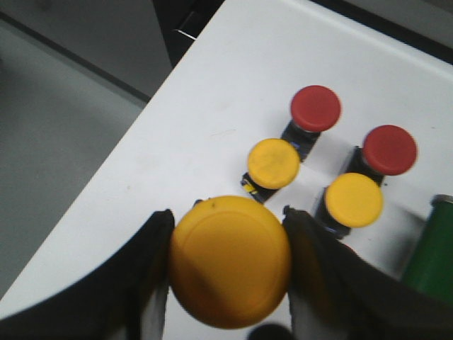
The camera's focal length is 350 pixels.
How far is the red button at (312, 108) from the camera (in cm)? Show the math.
Actual span ≈ 3.7 cm
Edge pixels: (291, 108), (340, 108)
Span in pixels = 340 − 291 = 49 px
Distance = focal length × actual span ÷ span in pixels = 350 × 3.7 ÷ 49 = 26.4 cm
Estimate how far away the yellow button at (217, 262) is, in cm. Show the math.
Actual span ≈ 3.7 cm
Edge pixels: (169, 262), (290, 262)
Span in pixels = 290 − 169 = 121 px
Distance = focal length × actual span ÷ span in pixels = 350 × 3.7 ÷ 121 = 10.7 cm
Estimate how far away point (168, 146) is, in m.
0.332
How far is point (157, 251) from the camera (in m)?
0.094
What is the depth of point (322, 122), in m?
0.255
